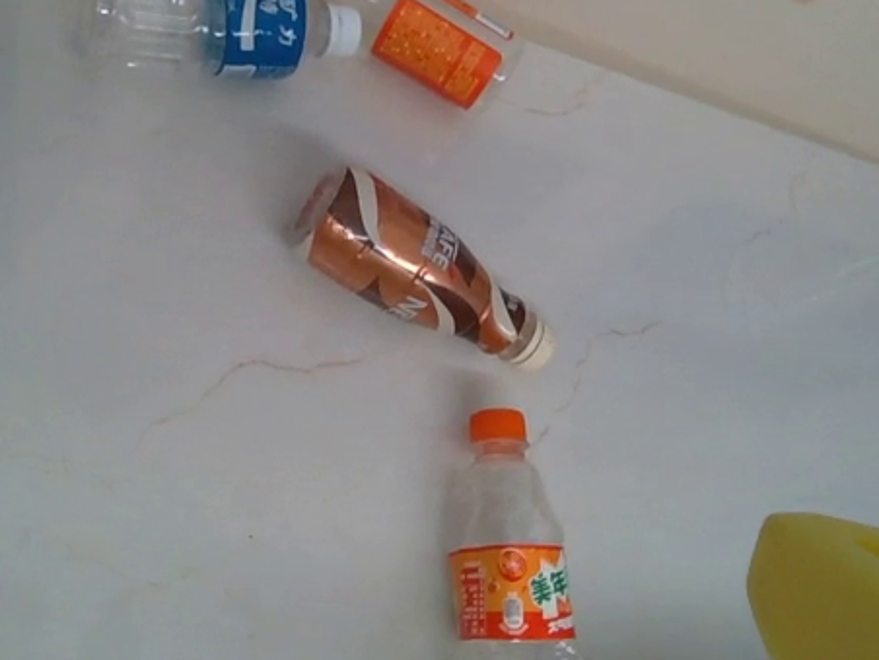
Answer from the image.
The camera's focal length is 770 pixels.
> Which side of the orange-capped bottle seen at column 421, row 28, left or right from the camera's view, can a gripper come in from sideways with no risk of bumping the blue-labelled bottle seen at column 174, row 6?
right
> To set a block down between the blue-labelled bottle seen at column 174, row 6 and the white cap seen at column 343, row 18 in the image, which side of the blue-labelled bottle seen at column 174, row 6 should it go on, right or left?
right
